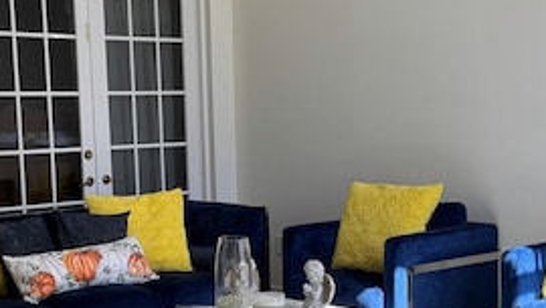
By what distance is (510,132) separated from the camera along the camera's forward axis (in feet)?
15.9

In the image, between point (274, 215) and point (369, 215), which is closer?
point (369, 215)

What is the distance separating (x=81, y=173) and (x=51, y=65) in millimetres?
698

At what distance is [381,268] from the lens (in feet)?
15.5

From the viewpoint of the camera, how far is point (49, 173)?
5.48 meters

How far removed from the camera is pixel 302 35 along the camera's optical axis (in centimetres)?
586

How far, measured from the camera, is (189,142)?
6.29m

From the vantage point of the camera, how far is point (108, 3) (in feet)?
19.1

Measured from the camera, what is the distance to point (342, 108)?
563 cm

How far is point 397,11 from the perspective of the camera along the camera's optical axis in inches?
209

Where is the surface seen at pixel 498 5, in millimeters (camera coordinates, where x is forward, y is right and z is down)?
(4859, 1148, -758)

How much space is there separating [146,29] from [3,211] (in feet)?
5.29

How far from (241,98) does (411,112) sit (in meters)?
1.47

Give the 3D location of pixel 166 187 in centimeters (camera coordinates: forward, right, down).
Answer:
(620, -73, 23)

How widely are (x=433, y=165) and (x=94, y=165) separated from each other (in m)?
2.11

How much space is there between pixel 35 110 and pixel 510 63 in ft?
8.92

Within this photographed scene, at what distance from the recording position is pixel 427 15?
5.17m

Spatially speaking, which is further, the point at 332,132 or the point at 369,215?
the point at 332,132

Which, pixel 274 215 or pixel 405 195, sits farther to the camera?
pixel 274 215

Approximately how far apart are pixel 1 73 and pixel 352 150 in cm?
216

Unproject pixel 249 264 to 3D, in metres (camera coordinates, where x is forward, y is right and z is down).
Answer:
(3.32, -0.09, 0.41)
